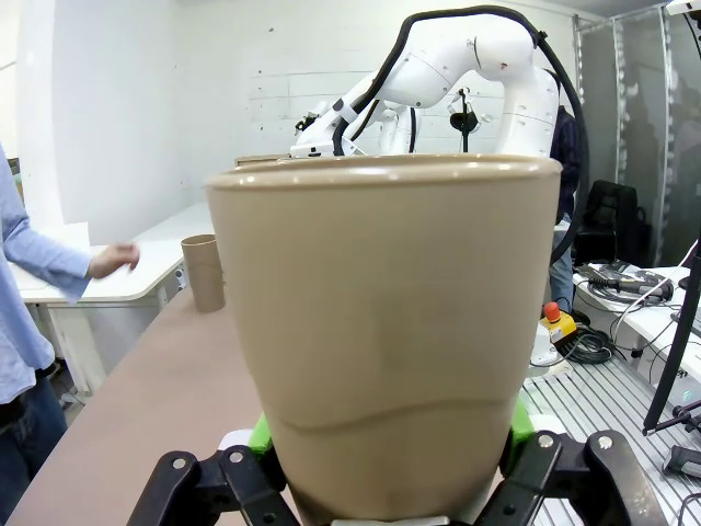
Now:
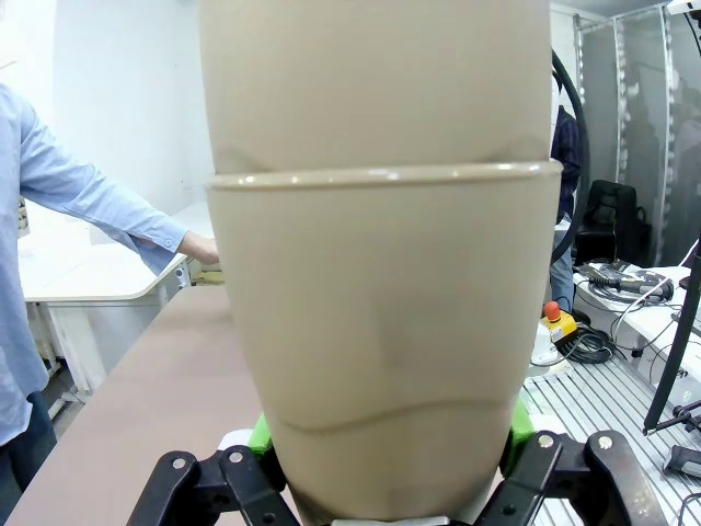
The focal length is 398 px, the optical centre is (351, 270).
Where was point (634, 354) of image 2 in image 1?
[634, 354]
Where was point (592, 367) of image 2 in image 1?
[591, 368]
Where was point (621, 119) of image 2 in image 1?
[620, 120]
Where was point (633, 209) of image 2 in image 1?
[633, 210]
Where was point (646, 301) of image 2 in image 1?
[646, 302]
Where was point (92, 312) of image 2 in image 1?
[92, 314]
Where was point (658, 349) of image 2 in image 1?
[658, 349]
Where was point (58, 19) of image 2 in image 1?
[58, 20]
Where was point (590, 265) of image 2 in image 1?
[590, 266]
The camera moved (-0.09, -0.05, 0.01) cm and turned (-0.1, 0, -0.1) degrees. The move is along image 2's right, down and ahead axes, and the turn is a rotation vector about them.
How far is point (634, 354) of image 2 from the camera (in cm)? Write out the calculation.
In image 1: (634, 354)
Lens distortion: too large to triangulate
Estimated depth ≈ 78.1 cm
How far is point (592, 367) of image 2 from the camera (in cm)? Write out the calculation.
In image 1: (591, 368)
Lens distortion: too large to triangulate
Estimated depth ≈ 79.9 cm
